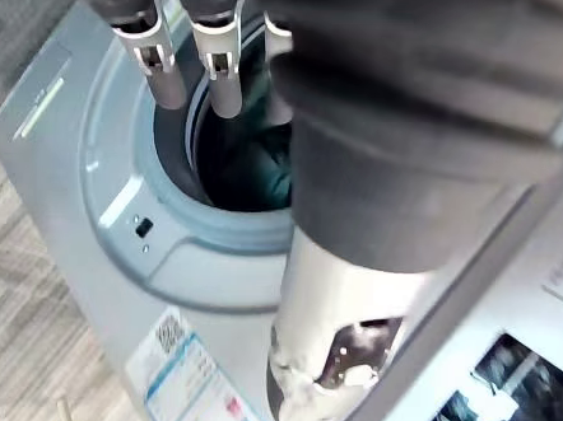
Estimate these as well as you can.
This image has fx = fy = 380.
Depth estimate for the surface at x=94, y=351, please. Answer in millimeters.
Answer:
Maybe 914mm.
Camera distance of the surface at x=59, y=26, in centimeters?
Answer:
It's roughly 55.6cm from the lens.
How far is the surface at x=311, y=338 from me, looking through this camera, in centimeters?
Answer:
8.7cm or so.
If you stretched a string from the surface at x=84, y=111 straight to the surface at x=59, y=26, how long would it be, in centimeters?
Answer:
Best guess: 22.7cm.
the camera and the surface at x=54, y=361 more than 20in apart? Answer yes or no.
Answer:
Yes
